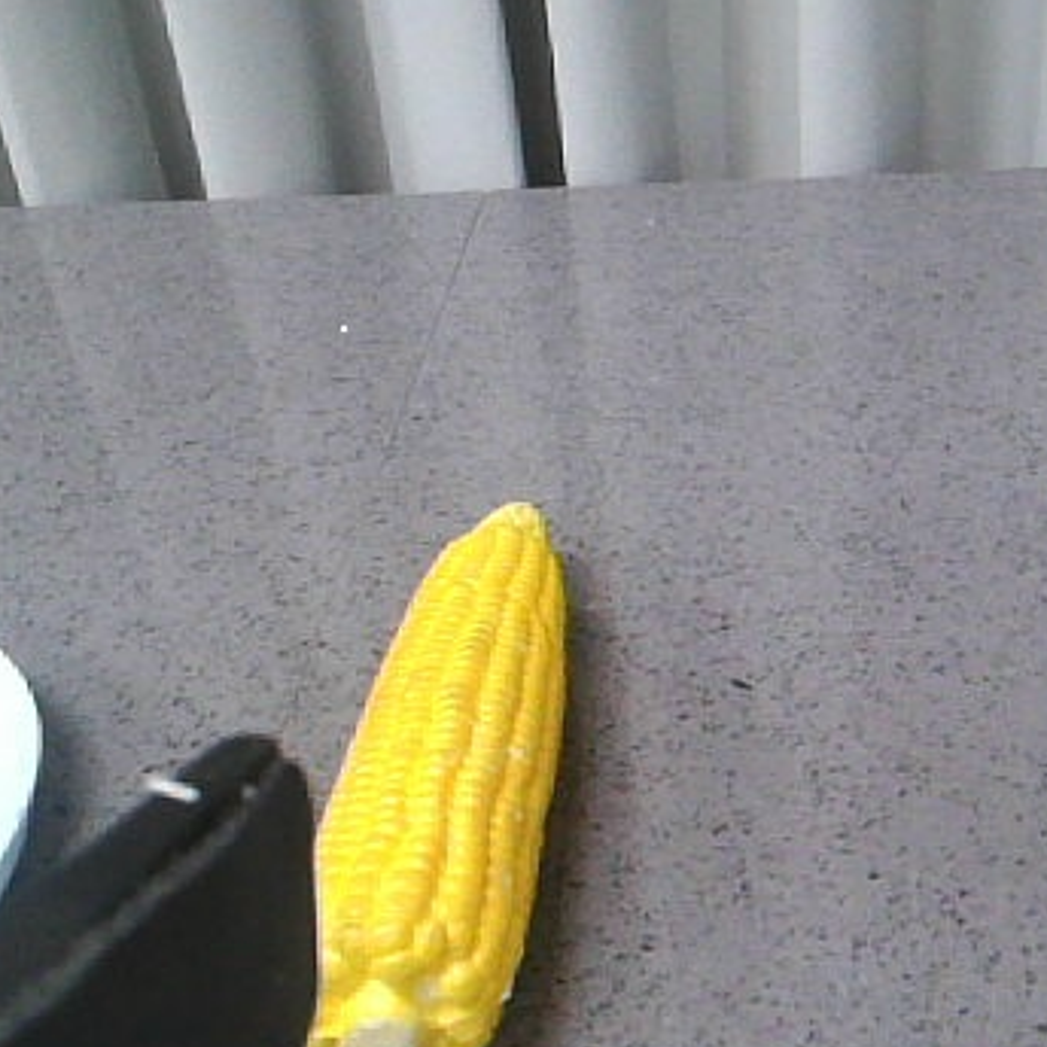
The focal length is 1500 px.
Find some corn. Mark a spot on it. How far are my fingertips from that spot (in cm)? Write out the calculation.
Where the fingertips would meet: pixel (774, 832), depth ≈ 11.7 cm
Corn: pixel (430, 829), depth ≈ 30.4 cm
Forward = object depth − fingertip depth = 30.4 − 11.7 = 18.7 cm
Right of the fingertips ≈ -6.5 cm
Down from the fingertips ≈ 5.0 cm
Total distance = √(forward² + right² + down²) = √(18.7² + (-6.5)² + 5.0²) = 20.4 cm
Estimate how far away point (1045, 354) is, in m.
0.556
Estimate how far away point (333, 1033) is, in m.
0.290
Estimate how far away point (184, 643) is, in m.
0.435
